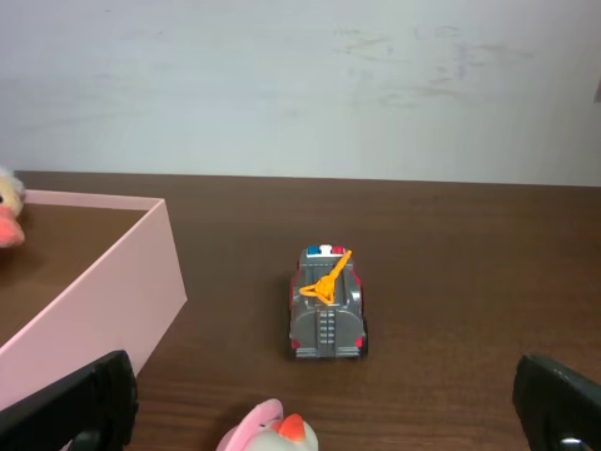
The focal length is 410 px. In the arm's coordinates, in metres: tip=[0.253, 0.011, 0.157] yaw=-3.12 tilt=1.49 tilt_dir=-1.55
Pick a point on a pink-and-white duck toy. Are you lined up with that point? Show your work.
Pink-and-white duck toy: pixel (264, 432)
Spot straight below the gripper: below the picture
Offset right in the picture: about -0.034 m
Offset up in the picture: about 0.073 m
Picture right, in the arm's axes = (cos(yaw), sin(yaw)) = (cos(-3.12), sin(-3.12)) = (-1.000, -0.022)
Picture up, in the arm's axes = (-sin(yaw), cos(yaw)) = (0.022, -1.000)
Move = offset right * picture right + offset up * picture up = -0.034 * (-1.000, -0.022) + 0.073 * (0.022, -1.000) = (0.036, -0.072) m
Goal = tip + move = (0.253, 0.011) + (0.036, -0.072) = (0.289, -0.061) m
Distance to move = sqrt(0.036^2 + (-0.072)^2) = 0.080 m
Lined up (within 0.02 m)? 0.080 >= 0.02, so no
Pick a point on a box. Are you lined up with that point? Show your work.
Box: pixel (70, 313)
Spot straight below the gripper: below the picture
Offset right in the picture: about -0.145 m
Offset up in the picture: about 0.107 m
Picture right, in the arm's axes = (cos(yaw), sin(yaw)) = (cos(-3.12), sin(-3.12)) = (-1.000, -0.022)
Picture up, in the arm's axes = (-sin(yaw), cos(yaw)) = (0.022, -1.000)
Move = offset right * picture right + offset up * picture up = -0.145 * (-1.000, -0.022) + 0.107 * (0.022, -1.000) = (0.147, -0.104) m
Goal = tip + move = (0.253, 0.011) + (0.147, -0.104) = (0.400, -0.093) m
Distance to move = sqrt(0.147^2 + (-0.104)^2) = 0.180 m
Lined up (within 0.02 m)? 0.180 >= 0.02, so no
